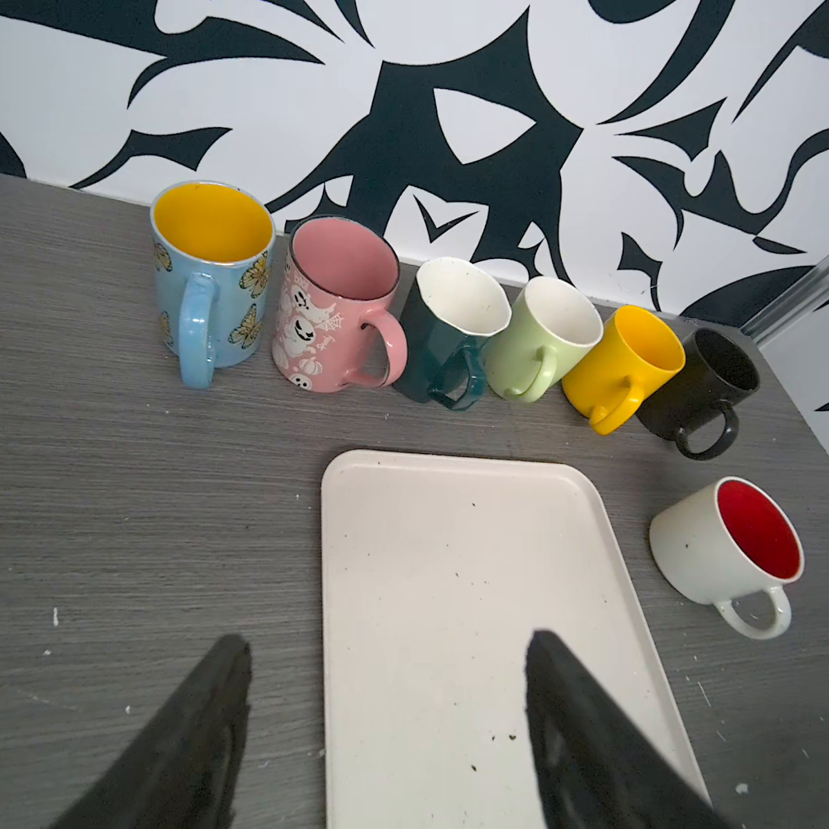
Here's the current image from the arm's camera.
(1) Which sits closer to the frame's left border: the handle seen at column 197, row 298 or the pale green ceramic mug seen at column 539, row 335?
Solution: the handle
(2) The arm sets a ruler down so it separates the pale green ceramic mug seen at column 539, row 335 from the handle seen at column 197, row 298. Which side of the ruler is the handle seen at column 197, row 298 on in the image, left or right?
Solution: left
